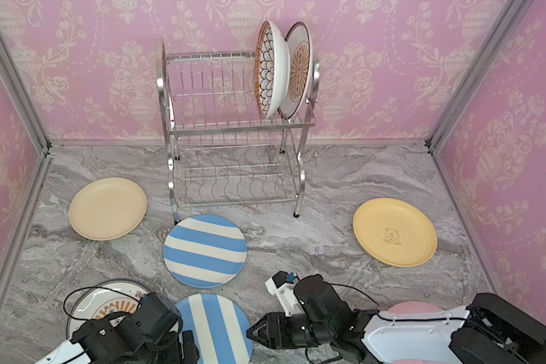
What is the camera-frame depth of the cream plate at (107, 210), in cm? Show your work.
Real size ≈ 21.1 cm
Edge pixels: (67, 210), (147, 210)
Size in pixels = 147 − 67 = 80 px
Focal length ≈ 410 px
Distance = focal length × real size / size in pixels = 410 × 21.1 / 80 = 108.1 cm
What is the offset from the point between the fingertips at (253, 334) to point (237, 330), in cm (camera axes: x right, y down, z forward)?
-3.3, -0.2, 1.3
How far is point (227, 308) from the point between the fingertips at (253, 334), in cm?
8.3
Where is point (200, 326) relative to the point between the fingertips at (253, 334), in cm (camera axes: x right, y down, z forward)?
-11.2, -0.5, 2.7
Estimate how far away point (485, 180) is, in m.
1.052
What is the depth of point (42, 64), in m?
1.068
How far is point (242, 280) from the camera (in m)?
0.953
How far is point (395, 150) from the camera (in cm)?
122.4
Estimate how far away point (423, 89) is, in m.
1.125
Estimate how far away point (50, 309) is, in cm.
91.4
